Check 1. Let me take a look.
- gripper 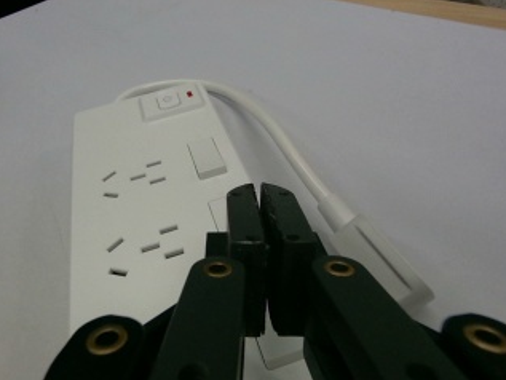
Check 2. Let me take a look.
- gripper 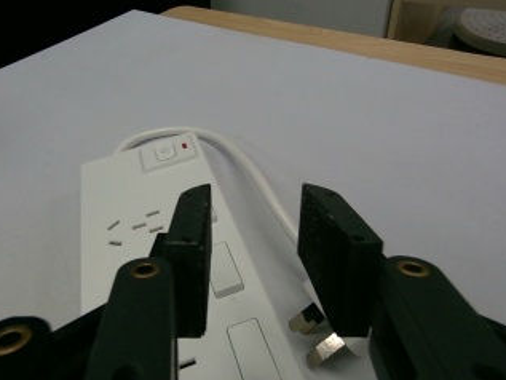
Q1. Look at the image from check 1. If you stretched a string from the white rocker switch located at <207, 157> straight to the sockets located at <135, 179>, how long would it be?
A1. 0.037 metres

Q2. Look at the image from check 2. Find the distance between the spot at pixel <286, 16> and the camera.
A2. 1.440 metres

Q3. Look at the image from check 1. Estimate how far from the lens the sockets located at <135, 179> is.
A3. 0.165 metres

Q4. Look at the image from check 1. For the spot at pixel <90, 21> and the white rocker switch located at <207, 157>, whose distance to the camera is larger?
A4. the spot at pixel <90, 21>

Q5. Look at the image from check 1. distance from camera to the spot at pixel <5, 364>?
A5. 0.132 metres

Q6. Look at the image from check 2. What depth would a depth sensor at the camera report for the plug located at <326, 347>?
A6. 0.151 metres

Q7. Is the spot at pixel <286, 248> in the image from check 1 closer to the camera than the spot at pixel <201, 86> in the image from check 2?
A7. yes

